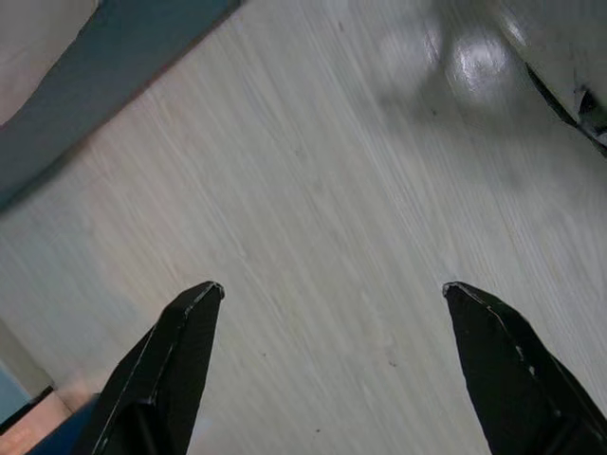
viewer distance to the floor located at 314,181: 21.3in
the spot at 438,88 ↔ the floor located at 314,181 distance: 7.7in
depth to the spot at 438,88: 17.6in
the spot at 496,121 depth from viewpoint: 17.3in
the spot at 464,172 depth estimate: 18.6in
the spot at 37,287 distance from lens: 36.6in
